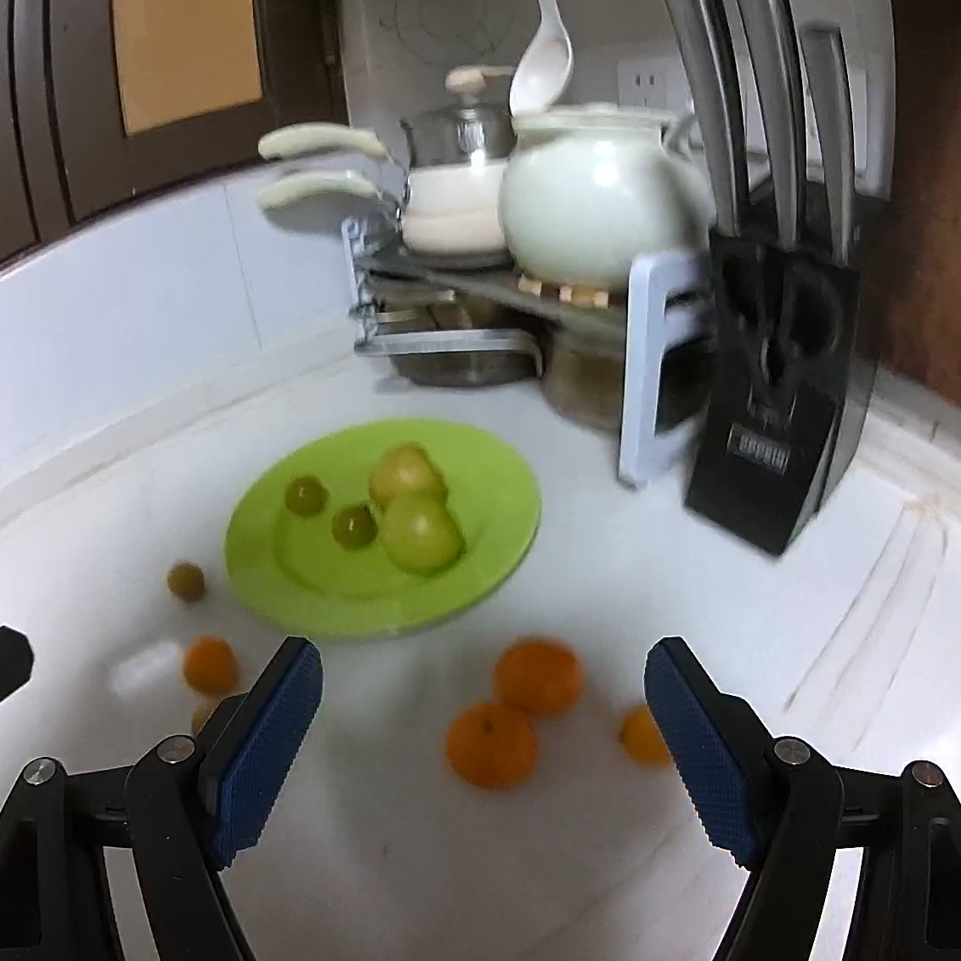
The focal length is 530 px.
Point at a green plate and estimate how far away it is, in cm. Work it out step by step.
Position in the image: (289, 568)
Edges: (227, 570), (537, 485)
Size in pixels = sqrt((537 - 227)^2 + (570 - 485)^2) = 321 px
True size: about 21.6 cm
Depth = focal length * true size / size in pixels = 530 * 21.6 / 321 = 35.7 cm
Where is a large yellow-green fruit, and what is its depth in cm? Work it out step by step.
Position in the image: (421, 537)
Edges: (396, 497), (440, 570)
Size in pixels = sqrt((440 - 396)^2 + (570 - 497)^2) = 85 px
True size: about 5.0 cm
Depth = focal length * true size / size in pixels = 530 * 5.0 / 85 = 31.2 cm
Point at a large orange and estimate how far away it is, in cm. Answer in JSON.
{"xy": [492, 740], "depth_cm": 20.2}
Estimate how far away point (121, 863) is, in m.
0.171
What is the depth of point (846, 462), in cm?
34.2
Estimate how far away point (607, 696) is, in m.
0.249
